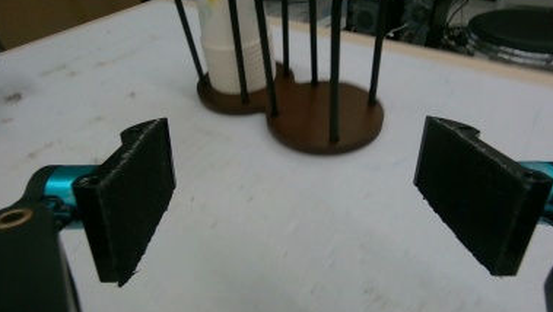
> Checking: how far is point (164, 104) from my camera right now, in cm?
Estimated at 34.2 cm.
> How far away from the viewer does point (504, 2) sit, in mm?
Maybe 1356 mm.
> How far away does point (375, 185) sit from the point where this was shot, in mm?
Depth: 233 mm.
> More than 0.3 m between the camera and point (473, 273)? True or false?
false
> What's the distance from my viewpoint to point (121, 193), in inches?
Point (121, 193) sits about 2.9 in away.
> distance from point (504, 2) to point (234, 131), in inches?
Best guess: 62.8 in.
